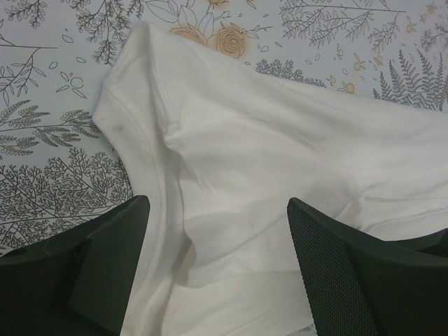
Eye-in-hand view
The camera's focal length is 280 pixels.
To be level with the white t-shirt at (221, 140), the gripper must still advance 0.082 metres.
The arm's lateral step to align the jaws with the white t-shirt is 0.003 metres to the right.
